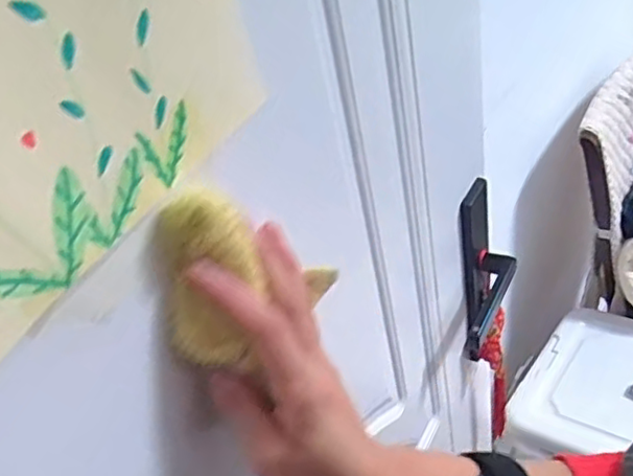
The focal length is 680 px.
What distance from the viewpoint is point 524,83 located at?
1476 millimetres

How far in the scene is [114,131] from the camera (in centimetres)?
27.4

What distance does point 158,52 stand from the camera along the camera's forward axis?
282mm

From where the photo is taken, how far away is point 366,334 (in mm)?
537

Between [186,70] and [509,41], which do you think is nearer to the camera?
[186,70]

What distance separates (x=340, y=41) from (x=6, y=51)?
0.20 m

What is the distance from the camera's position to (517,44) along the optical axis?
1346mm

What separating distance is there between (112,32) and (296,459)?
7.47 inches

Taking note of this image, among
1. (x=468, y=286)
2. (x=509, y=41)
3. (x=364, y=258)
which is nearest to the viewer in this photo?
(x=364, y=258)

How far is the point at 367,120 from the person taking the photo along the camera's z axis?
17.34 inches

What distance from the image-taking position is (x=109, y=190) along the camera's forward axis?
0.28 metres

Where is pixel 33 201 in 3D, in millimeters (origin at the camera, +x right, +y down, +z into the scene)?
(-90, -10, 250)

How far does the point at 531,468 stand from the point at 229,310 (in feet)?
0.68

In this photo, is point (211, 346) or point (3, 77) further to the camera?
point (211, 346)

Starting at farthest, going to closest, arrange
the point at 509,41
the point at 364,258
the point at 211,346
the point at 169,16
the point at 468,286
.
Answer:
the point at 509,41
the point at 468,286
the point at 364,258
the point at 211,346
the point at 169,16

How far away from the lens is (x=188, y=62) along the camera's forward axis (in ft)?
0.98

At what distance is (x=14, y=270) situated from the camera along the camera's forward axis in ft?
0.81

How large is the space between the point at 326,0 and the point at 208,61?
3.96 inches

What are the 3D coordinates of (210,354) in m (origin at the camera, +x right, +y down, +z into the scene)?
(-0.046, 0.053, 0.317)

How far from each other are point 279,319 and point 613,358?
3.093ft

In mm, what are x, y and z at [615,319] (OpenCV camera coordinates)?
(550, 147, 1176)

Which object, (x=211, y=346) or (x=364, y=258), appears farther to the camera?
(x=364, y=258)

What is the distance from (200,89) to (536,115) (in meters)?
1.42
